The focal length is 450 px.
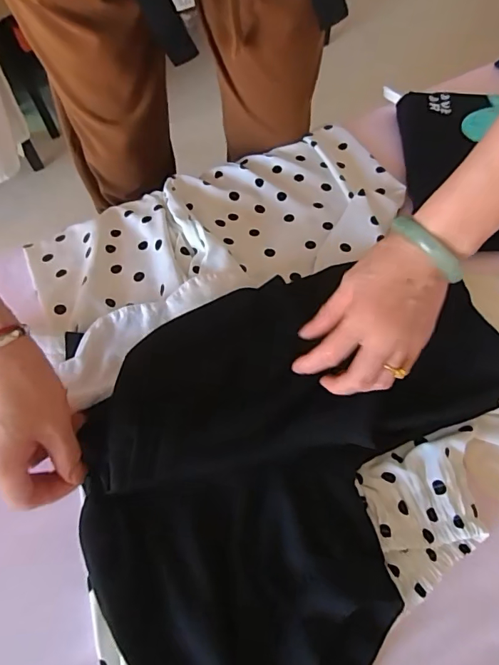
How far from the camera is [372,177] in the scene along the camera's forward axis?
1.777ft

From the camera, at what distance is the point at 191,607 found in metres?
0.312

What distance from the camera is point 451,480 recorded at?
352mm

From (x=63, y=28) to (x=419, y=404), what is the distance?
0.498m

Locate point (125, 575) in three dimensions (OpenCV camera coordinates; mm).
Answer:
(-89, 175, 325)

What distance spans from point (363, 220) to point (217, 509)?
0.331m

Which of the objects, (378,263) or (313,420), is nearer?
(378,263)

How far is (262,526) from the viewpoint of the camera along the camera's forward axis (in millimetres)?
341

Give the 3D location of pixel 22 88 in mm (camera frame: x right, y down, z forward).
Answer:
(-569, -612, 1175)

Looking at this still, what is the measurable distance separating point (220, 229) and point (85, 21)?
0.778 ft

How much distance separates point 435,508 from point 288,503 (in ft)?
0.379

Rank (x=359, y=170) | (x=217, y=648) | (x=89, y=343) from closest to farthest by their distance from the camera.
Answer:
(x=217, y=648) → (x=89, y=343) → (x=359, y=170)

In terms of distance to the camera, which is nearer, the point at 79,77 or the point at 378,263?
the point at 378,263

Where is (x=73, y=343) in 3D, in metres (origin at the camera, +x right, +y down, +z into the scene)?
(-0.162, 0.011, 0.425)

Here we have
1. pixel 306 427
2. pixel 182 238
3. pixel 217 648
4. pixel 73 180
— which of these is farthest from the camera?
pixel 73 180

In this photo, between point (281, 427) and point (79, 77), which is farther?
point (79, 77)

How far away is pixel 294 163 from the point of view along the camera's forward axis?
564mm

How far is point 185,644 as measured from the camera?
0.986 feet

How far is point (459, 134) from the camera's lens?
0.560 meters

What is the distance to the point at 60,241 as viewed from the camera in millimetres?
520

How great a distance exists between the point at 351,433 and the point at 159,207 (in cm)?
32.9

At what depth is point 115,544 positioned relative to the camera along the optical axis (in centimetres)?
33.6

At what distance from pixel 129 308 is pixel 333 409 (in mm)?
215
